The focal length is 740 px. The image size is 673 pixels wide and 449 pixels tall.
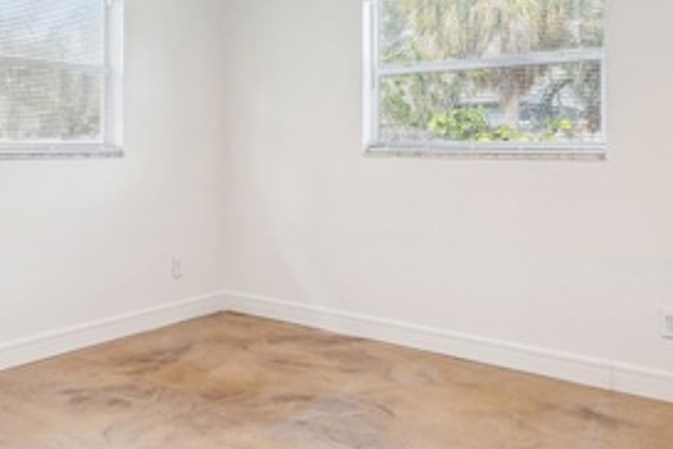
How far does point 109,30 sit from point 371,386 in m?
2.45

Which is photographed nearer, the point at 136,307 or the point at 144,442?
the point at 144,442

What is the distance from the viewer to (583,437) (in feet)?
10.2

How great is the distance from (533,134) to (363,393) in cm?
154

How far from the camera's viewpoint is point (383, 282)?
14.5 ft

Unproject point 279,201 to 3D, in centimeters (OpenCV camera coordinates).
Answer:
(-38, -16, 477)

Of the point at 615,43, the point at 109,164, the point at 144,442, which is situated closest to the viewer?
the point at 144,442

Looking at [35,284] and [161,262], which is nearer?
[35,284]

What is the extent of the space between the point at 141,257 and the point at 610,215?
102 inches

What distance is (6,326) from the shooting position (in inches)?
146

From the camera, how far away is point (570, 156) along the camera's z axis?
371 centimetres

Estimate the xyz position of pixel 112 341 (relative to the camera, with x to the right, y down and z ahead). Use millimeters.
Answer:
(-1288, 655, 4227)

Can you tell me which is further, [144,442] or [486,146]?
[486,146]

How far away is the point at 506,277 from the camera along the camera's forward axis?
3.96m

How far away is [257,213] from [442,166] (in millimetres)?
1350

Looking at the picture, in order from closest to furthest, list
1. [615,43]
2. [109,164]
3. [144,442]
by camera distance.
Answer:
1. [144,442]
2. [615,43]
3. [109,164]

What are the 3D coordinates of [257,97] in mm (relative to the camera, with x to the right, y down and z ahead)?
(-528, -841, 4790)

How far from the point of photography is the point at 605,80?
357 centimetres

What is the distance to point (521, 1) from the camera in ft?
12.5

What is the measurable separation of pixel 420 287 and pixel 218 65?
199 cm

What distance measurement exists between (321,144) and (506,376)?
65.8 inches

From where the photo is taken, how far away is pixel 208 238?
16.2 ft

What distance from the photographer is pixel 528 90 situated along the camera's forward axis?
386cm
